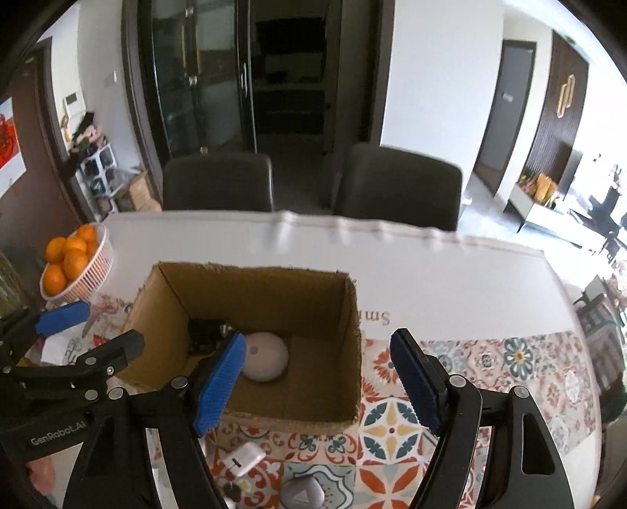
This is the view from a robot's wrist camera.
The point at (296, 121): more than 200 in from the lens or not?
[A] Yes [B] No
B
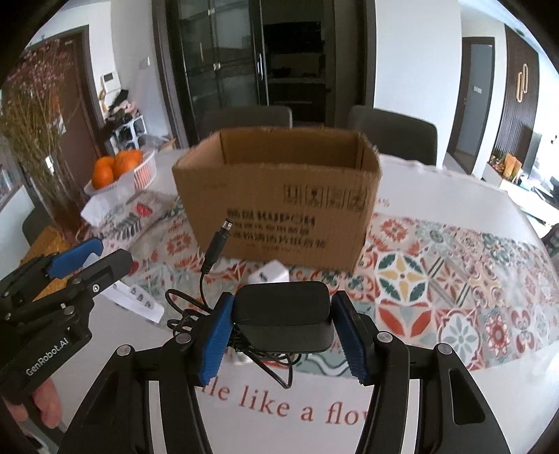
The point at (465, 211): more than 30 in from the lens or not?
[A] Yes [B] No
B
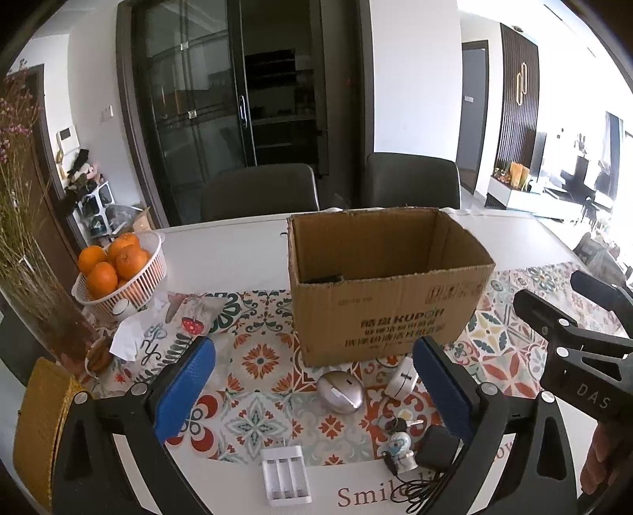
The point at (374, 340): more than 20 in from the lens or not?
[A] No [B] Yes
A
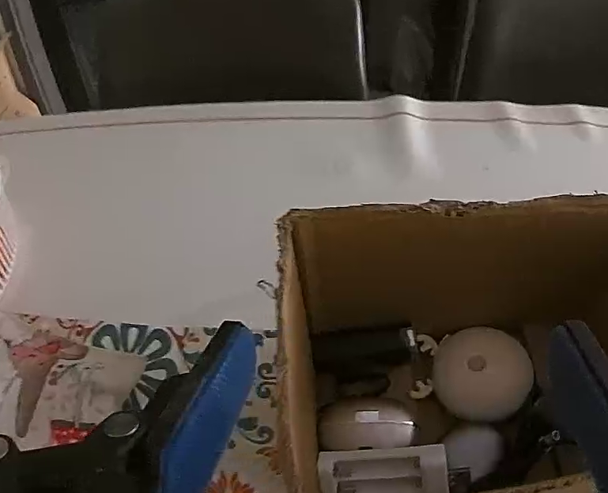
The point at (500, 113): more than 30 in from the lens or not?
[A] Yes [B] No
B
